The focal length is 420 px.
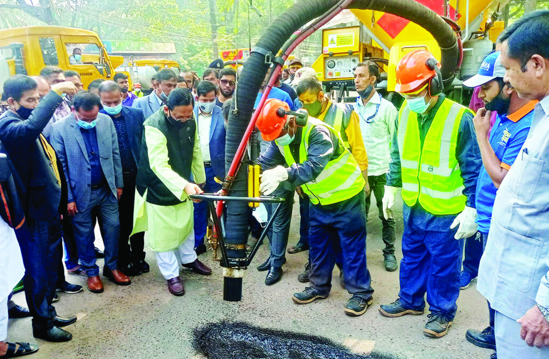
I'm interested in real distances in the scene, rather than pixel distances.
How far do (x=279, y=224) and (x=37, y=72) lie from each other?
8.81 metres

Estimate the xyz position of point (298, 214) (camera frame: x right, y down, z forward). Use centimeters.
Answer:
(33, 48, 582)

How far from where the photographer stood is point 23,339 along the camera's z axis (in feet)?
10.1

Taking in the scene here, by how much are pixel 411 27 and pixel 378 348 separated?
4.22m

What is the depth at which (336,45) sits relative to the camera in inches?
265

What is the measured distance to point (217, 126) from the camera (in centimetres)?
448

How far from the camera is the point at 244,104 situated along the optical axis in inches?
80.1

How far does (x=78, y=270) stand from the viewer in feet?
13.6

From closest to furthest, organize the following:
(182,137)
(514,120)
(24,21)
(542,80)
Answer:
(542,80) < (514,120) < (182,137) < (24,21)

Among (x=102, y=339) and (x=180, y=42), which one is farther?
(x=180, y=42)

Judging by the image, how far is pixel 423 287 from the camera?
3.14m

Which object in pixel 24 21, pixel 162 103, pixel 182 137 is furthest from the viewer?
pixel 24 21

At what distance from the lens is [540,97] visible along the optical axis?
1.46 metres

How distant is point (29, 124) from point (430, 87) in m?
2.60

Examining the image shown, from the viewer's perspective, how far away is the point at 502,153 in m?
2.46

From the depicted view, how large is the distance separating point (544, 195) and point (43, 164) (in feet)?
9.76

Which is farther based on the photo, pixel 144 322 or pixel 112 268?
pixel 112 268

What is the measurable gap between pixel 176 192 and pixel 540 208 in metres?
2.60

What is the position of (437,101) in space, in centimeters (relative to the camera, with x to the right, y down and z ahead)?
(108, -52, 281)

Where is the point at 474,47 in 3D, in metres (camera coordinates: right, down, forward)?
(2.89, -1.91, 6.11)

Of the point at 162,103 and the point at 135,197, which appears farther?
the point at 162,103

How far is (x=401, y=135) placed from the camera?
10.0ft

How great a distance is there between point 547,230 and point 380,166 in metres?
3.05
